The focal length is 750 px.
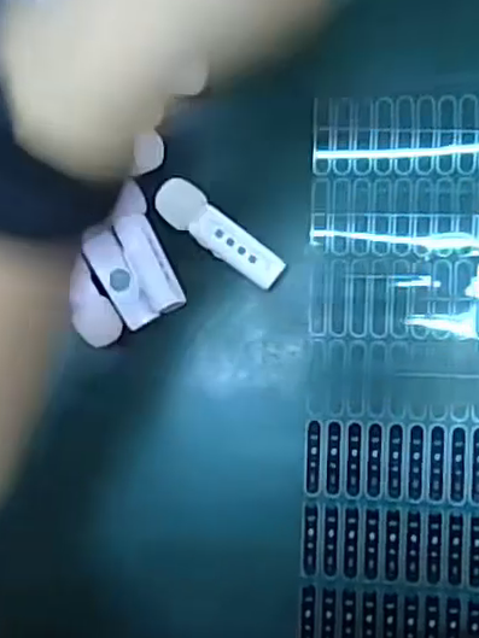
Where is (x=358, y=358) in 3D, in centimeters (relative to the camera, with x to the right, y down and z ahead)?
(5.3, 1.8, 33.5)

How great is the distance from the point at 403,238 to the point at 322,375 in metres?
0.070

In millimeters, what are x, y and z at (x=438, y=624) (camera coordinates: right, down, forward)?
(87, 134, 325)

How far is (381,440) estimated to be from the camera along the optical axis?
332mm

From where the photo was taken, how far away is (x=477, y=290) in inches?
12.97

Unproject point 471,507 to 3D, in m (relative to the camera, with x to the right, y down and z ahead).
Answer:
(0.101, 0.082, 0.326)

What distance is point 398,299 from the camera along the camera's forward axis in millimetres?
335

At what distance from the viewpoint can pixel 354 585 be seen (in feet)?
1.083

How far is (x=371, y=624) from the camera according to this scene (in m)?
0.329

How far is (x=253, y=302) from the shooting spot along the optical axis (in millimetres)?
341

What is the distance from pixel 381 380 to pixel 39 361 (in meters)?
0.161

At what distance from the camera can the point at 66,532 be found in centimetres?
34.5

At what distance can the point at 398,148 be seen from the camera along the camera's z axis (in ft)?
1.105

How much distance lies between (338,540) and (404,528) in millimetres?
30

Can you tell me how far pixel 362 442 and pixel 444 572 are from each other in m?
0.067

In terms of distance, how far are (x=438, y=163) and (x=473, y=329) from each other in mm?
75

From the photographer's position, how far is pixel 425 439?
33.1 cm

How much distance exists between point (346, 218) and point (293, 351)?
0.210 feet
